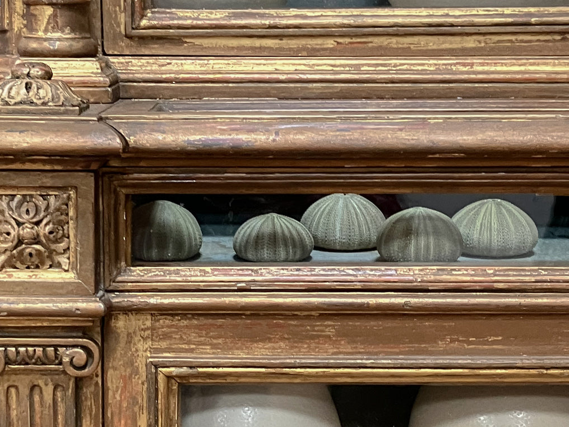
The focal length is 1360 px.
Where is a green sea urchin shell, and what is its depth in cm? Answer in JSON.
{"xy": [495, 229], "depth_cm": 96.7}
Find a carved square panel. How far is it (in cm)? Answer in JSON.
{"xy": [29, 232], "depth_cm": 92.3}
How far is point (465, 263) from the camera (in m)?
0.962
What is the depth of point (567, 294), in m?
0.957
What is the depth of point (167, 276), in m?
0.961
